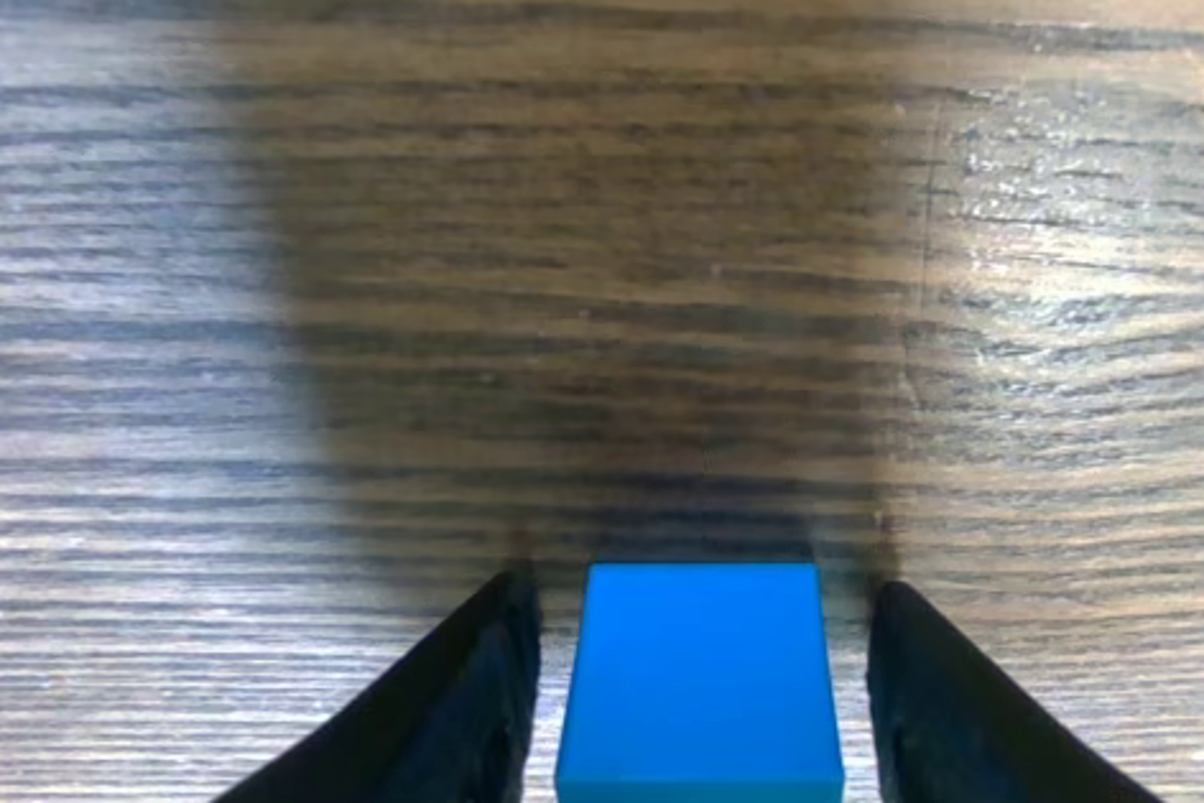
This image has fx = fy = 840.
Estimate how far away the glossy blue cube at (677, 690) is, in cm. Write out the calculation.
Actual span ≈ 2.4 cm
Edges: (572, 690), (830, 690)
Apparent span = 830 - 572 = 258 px
Depth = focal length × actual span / apparent span = 840 × 2.4 / 258 = 7.8 cm
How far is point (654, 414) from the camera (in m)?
0.084
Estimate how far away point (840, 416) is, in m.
0.084
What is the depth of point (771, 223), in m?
0.074
